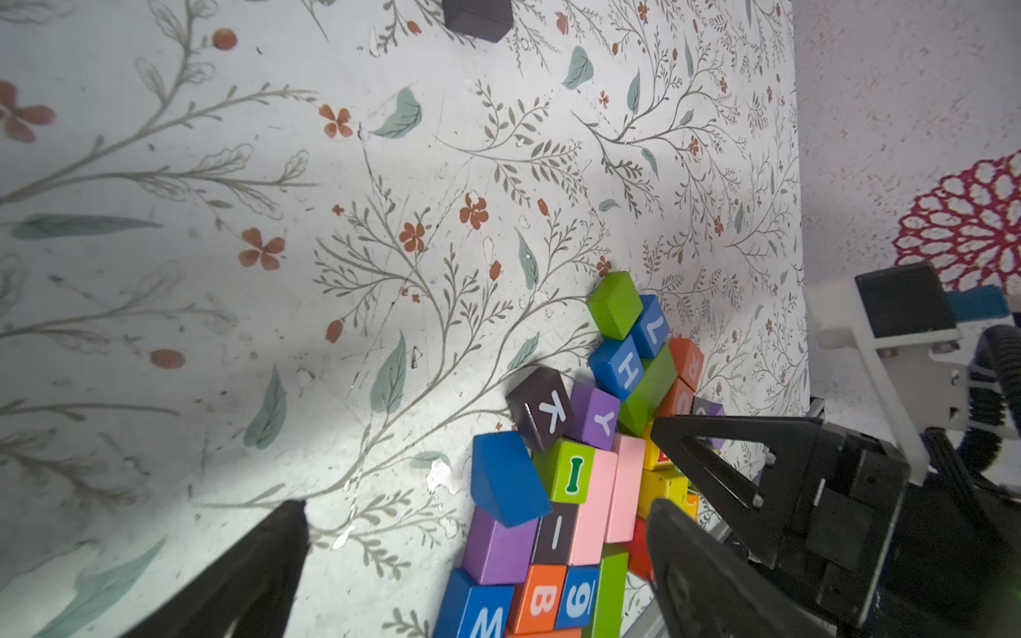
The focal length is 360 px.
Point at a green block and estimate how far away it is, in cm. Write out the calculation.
Location: (614, 304)
Opposite edges: (604, 279), (627, 333)
Span in the image = sqrt((627 - 604)^2 + (333 - 279)^2) = 59 px
Physical span ≈ 3.6 cm
Depth = focal length * physical span / span in the image = 360 * 3.6 / 59 = 22.0 cm
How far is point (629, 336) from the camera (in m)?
0.23
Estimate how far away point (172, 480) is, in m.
0.11
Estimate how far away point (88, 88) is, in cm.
10.3
